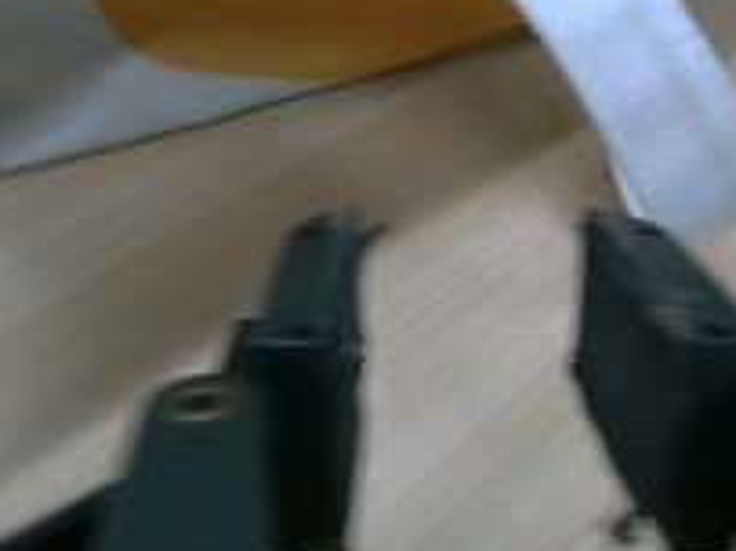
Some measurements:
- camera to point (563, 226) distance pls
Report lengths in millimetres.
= 194
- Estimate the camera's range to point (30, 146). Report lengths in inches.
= 7.4
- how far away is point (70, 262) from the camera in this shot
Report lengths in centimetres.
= 18.1
